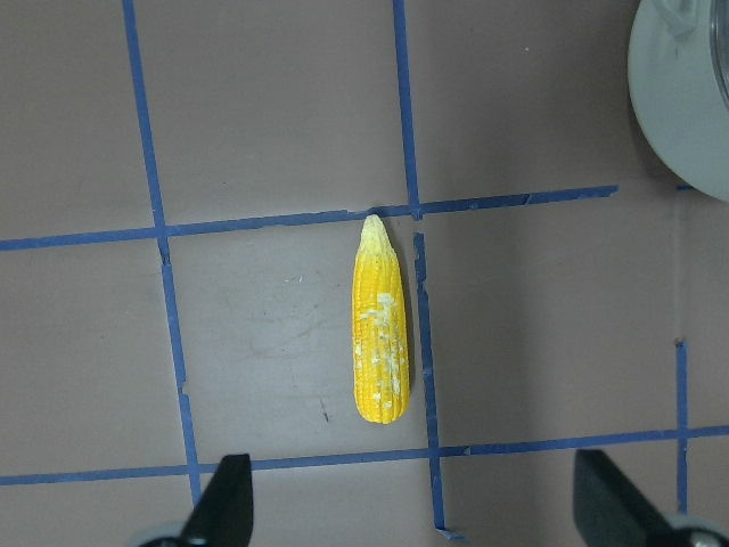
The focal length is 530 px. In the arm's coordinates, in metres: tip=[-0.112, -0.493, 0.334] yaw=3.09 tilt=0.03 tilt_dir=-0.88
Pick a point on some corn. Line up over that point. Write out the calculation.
Corn: pixel (378, 302)
Spot straight below the gripper: (391, 312)
Offset right in the picture ≈ -0.011 m
Offset up in the picture ≈ 0.008 m
Picture right, in the arm's axes = (cos(yaw), sin(yaw)) = (cos(3.09), sin(3.09)) = (-0.999, 0.052)
Picture up, in the arm's axes = (-sin(yaw), cos(yaw)) = (-0.052, -0.999)
Move = offset right × picture right + offset up × picture up = -0.011 × (-0.999, 0.052) + 0.008 × (-0.052, -0.999) = (0.011, -0.009) m
Goal = tip + move = (-0.112, -0.493) + (0.011, -0.009) = (-0.101, -0.502) m
Distance to move = √(0.011² + (-0.009)²) = 0.014 m
Lined up to begin with (within 0.02 m)? 0.014 < 0.02, so yes
